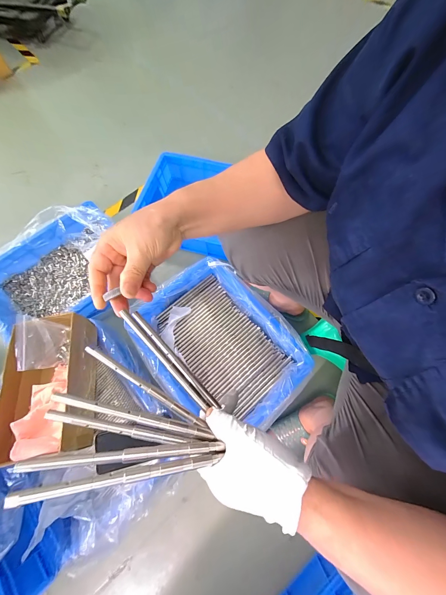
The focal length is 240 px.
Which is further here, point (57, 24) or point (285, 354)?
point (57, 24)

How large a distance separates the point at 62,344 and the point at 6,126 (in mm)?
1539

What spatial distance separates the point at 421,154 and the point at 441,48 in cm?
5.5

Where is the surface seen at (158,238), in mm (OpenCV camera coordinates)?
(-68, -62, 246)

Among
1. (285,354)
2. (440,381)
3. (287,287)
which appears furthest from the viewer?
(285,354)

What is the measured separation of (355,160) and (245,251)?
0.682 feet

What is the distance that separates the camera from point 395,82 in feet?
0.52

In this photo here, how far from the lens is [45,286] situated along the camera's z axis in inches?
30.21

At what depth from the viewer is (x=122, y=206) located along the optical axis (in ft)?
2.95

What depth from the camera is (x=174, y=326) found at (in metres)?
0.67

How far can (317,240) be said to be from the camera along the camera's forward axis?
37.0 cm

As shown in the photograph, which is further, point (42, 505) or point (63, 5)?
point (63, 5)

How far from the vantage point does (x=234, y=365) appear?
638 mm

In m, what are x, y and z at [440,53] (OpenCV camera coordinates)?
(0.132, -0.148, 0.143)

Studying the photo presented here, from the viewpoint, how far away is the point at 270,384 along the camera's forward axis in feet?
2.08

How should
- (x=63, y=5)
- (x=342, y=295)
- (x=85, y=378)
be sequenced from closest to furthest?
(x=342, y=295), (x=85, y=378), (x=63, y=5)

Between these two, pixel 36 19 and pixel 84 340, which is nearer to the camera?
pixel 84 340

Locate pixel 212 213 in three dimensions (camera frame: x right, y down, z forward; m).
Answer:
(-0.012, -0.100, 0.280)

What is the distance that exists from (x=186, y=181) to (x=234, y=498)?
3.197 feet

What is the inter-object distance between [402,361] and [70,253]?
0.90 meters

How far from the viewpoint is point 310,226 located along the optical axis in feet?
1.19

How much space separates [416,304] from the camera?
0.646 ft

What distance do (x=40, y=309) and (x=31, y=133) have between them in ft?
4.21
